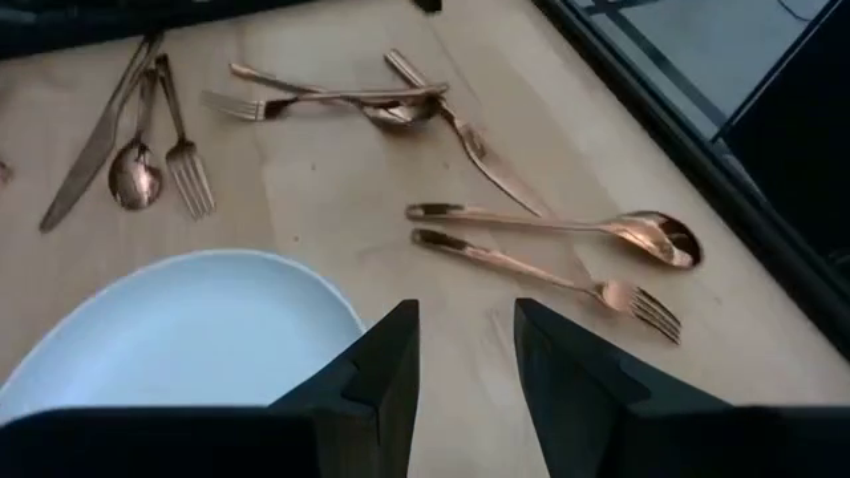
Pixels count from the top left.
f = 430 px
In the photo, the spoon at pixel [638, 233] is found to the right of the gripper.
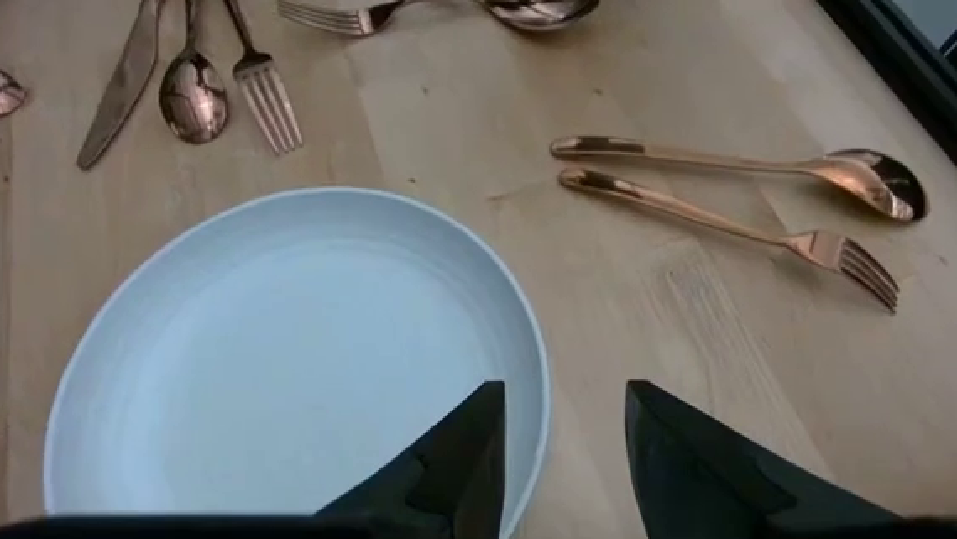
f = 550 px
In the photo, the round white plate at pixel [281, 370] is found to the left of the gripper.
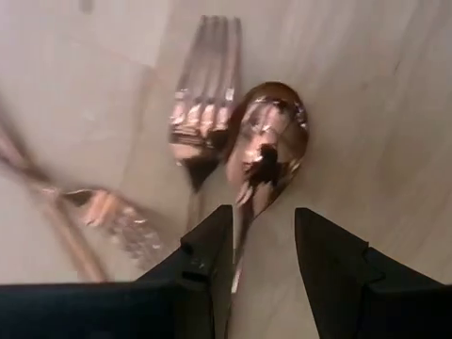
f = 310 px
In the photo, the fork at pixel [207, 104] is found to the left of the gripper.
